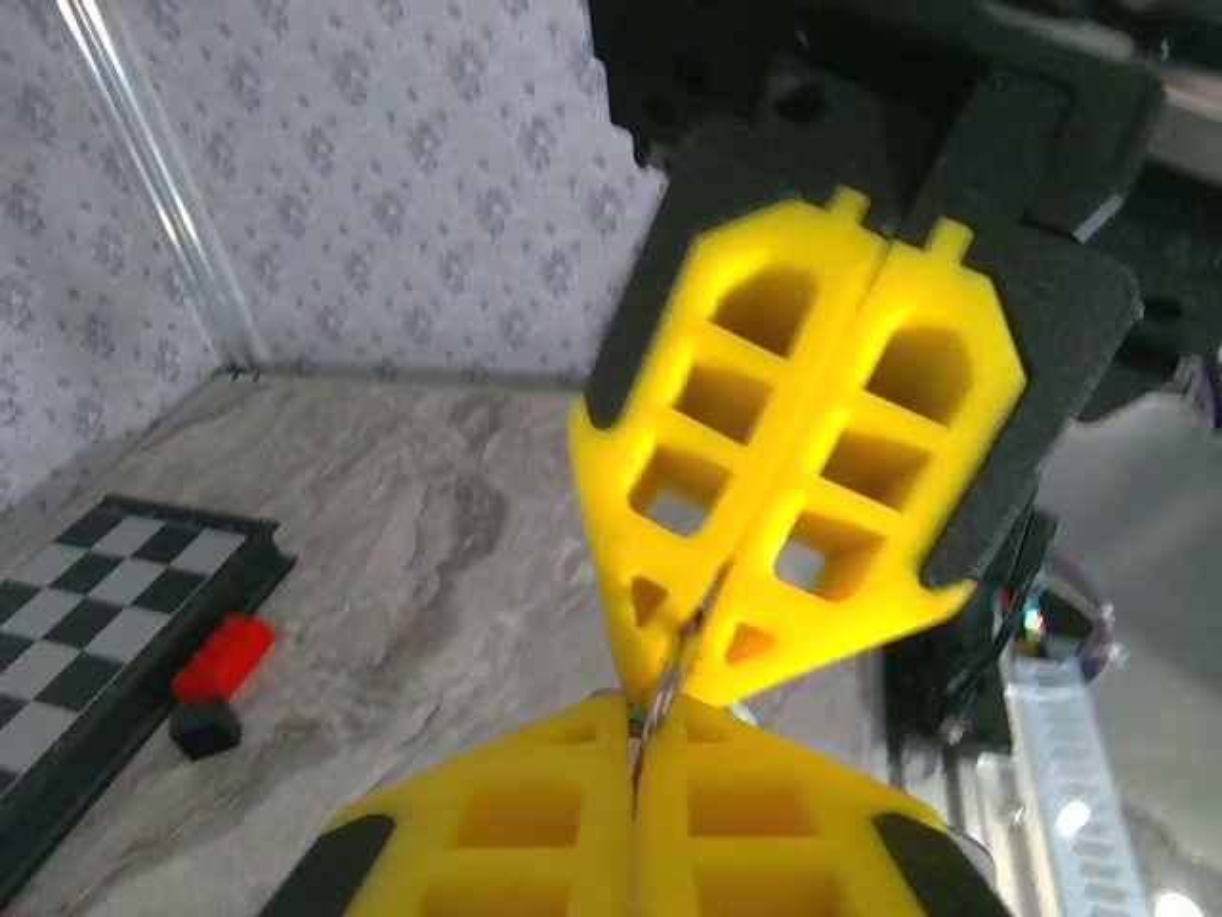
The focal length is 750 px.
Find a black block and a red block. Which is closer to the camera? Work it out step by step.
Black block: pixel (205, 730), depth ~ 45.7 cm
Red block: pixel (235, 648), depth ~ 51.3 cm
Compare the depths: 45.7 < 51.3
Closer to the camera: black block
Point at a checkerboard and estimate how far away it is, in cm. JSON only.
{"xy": [111, 606], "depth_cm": 52.6}
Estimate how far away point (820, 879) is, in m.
0.06
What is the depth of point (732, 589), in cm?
8.8
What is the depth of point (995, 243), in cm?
8.0
